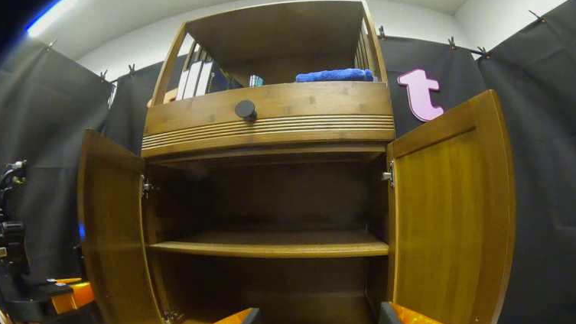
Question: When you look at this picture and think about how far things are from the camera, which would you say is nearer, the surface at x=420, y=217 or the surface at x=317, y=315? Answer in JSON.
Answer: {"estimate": "surface at x=420, y=217"}

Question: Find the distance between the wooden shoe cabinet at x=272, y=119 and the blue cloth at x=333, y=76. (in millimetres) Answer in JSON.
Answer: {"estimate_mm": 191}

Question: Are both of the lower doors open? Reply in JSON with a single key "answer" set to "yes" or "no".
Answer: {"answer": "yes"}

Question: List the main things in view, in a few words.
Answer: Wooden cabinet, blue cloth, books, pink letter, dark curtains

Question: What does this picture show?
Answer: A wooden cabinet stands with its two lower doors open in front of dark curtains, with a folded blue cloth and some books on its upper shelf.

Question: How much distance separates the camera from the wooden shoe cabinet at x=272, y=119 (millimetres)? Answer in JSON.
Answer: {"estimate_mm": 497}

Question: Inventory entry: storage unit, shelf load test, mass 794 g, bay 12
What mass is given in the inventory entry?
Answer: The mass given is 794 g.

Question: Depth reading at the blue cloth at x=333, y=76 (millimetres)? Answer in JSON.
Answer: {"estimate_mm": 537}

